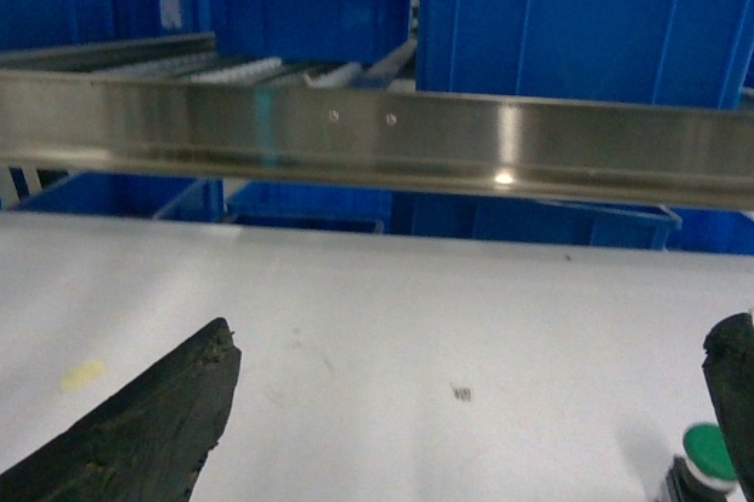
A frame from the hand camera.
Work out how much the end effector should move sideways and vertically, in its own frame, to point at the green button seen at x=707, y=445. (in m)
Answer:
Right: 0.152 m, down: 0.199 m
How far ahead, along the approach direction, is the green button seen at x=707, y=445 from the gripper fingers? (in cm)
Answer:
13.0 cm
